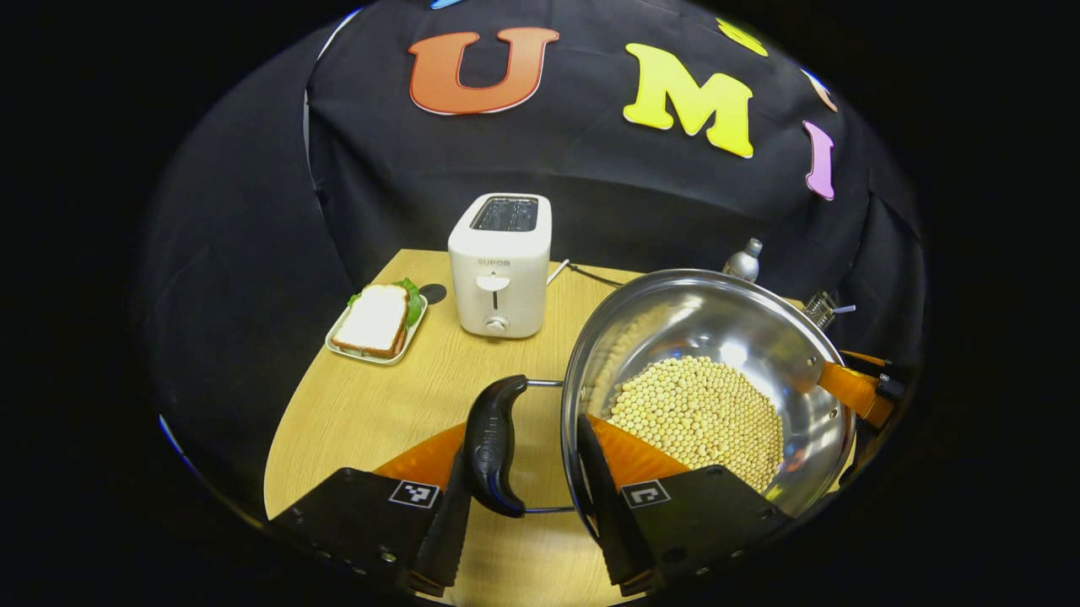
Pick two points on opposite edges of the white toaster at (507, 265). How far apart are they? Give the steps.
True span: about 11.1 cm
Opposite edges: (449, 263), (548, 267)
Apparent span = sqrt((548 - 449)^2 + (267 - 263)^2) = 99 px
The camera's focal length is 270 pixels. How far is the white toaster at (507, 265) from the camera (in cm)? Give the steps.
Distance = focal length * true span / apparent span = 270 * 11.1 / 99 = 30.3 cm
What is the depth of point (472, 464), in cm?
9.7
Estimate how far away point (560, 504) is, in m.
0.205
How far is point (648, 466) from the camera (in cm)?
8.5
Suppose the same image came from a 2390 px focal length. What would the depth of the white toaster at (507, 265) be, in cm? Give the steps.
Distance = focal length * true span / apparent span = 2390 * 11.1 / 99 = 268.0 cm
